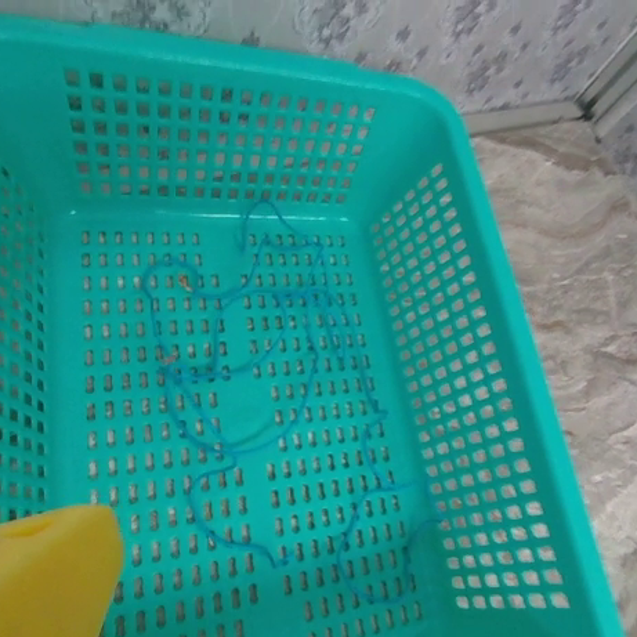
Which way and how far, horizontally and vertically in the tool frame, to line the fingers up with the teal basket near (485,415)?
0.053 m to the right, then 0.096 m down.
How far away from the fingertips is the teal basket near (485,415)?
0.210 m.
